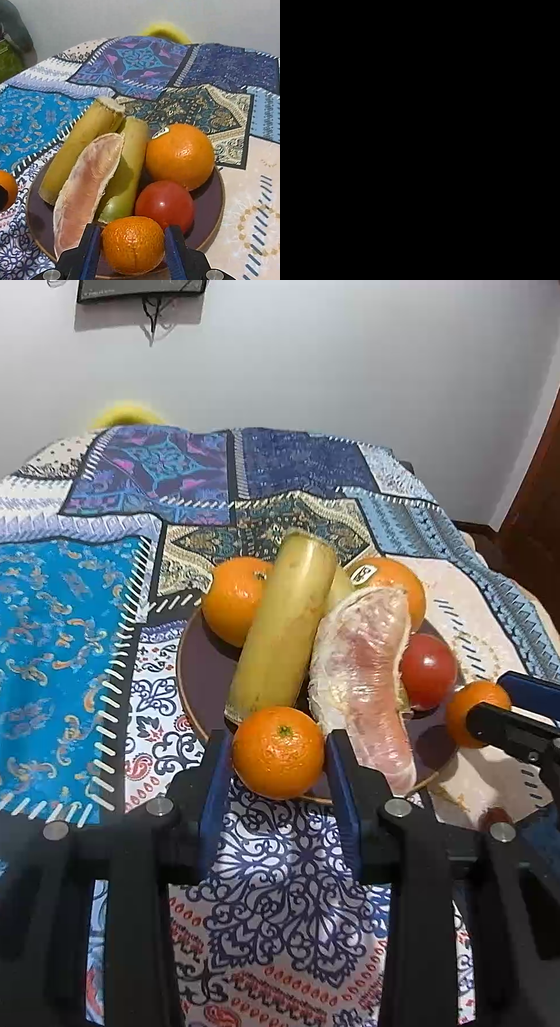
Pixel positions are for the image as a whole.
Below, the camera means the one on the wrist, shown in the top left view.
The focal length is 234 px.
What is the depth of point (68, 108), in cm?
38.3
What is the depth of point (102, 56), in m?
0.47
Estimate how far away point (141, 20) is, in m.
1.07
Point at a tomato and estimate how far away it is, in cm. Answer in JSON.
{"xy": [164, 204], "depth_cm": 17.0}
